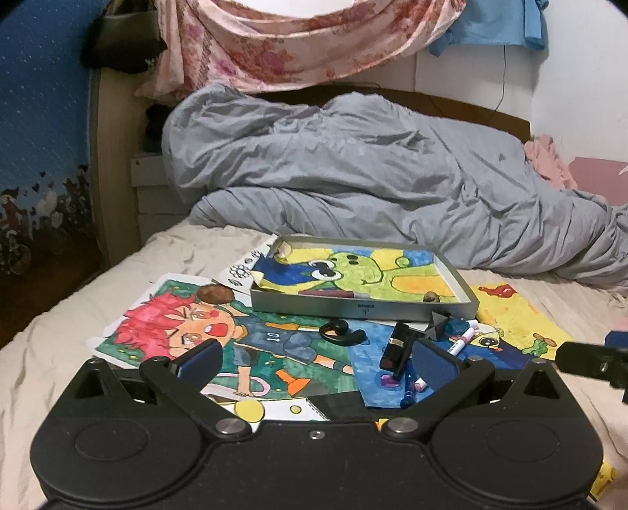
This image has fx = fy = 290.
<question>Looking at this photo, what's the depth of the spot at pixel column 488, row 347 (mm)? Roughly is fine. Digits only.</question>
<answer>363</answer>
<question>What is the distance between the camera and the spot at pixel column 341, row 390 (mm)? Roughly is fine. Digits only.</question>
<answer>305</answer>
<question>Checking: how far is the spot at pixel column 332, row 319 from my camera right now (mm)? Roughly is fine. Digits only.</question>
<answer>437</answer>
<question>Looking at this photo, what's the depth of the spot at pixel column 121, row 209 (mm)? Roughly is fine. Digits only.</question>
<answer>1077</answer>
